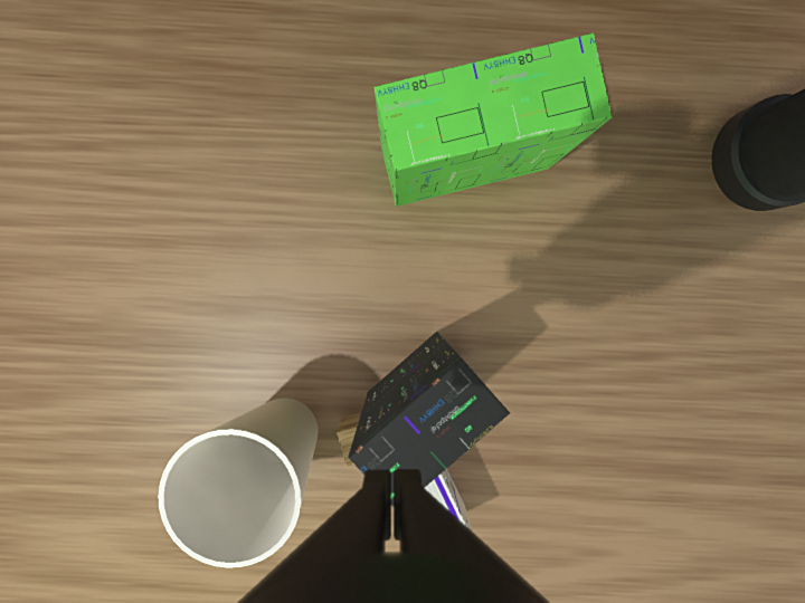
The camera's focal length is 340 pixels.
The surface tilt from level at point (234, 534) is 82 degrees.
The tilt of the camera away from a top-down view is 2 degrees.
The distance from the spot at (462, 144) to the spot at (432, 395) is 146 mm.
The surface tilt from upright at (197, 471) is 7 degrees.
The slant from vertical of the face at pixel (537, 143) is 0 degrees.
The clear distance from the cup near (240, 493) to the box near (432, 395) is 39 mm.
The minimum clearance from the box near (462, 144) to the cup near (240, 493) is 175 mm.
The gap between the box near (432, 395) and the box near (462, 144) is 112 mm.
